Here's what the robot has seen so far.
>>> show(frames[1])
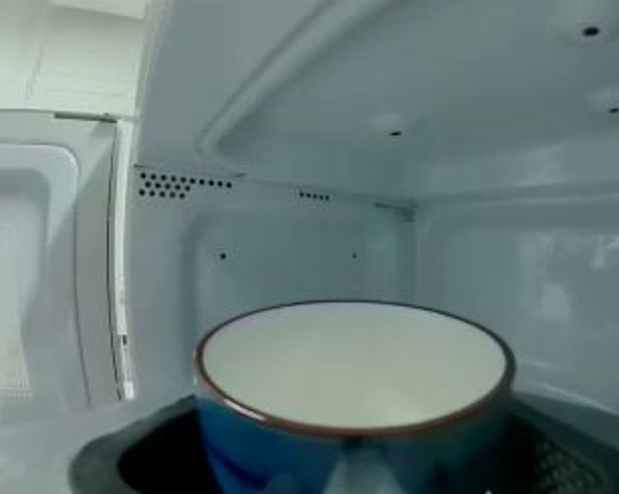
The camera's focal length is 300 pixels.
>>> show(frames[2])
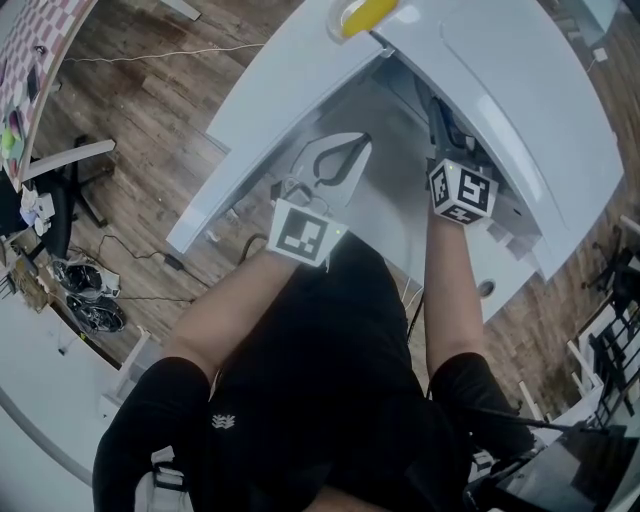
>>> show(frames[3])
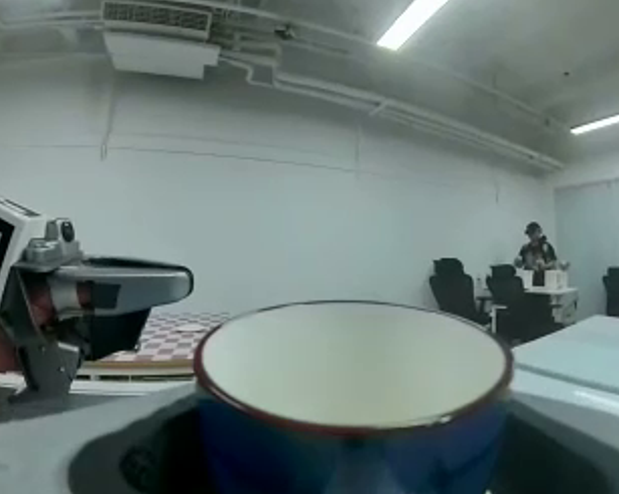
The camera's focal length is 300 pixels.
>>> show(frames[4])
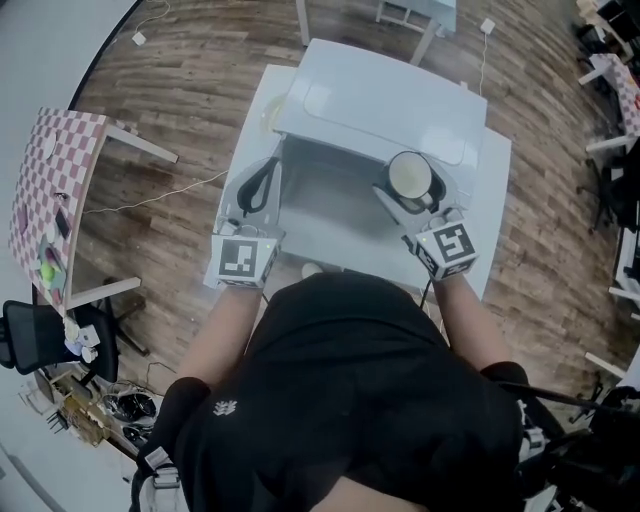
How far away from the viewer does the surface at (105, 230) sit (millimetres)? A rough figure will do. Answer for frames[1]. 170
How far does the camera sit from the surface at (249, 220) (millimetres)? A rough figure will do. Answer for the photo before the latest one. 3155
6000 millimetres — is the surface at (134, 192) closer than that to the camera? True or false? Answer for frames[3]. True
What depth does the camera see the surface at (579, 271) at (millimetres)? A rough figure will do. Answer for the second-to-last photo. 4024
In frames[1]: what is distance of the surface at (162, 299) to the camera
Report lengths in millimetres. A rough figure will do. 188
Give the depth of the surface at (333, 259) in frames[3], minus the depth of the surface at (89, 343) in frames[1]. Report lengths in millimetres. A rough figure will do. 3257
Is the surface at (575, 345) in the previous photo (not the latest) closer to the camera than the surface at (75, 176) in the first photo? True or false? False
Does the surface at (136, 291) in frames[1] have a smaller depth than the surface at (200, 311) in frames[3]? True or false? True
